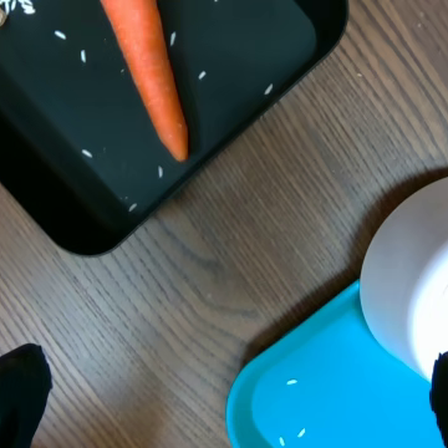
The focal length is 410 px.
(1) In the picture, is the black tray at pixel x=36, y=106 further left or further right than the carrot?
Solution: Left.
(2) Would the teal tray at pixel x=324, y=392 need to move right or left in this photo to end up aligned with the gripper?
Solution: Left.
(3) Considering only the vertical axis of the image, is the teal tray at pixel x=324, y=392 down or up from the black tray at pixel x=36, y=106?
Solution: Down.
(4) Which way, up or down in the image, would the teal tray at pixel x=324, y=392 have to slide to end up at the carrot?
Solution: Up.
